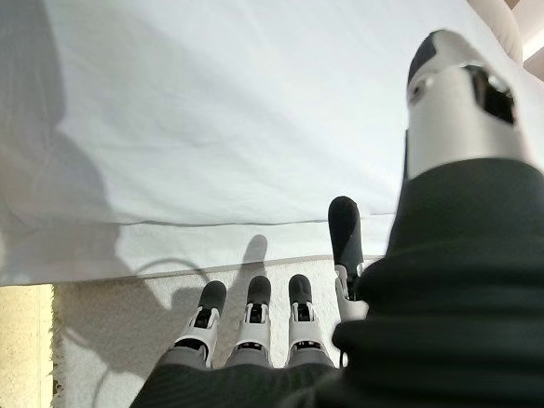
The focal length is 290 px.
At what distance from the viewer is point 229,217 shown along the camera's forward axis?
0.904ft

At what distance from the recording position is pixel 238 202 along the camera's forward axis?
10.90 inches

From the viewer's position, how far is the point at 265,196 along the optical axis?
27.9 cm

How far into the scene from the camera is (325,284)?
0.814 feet

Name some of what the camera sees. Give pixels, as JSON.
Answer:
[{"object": "white textured blanket", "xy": [105, 352]}]

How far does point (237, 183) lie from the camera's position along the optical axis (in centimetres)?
28.1
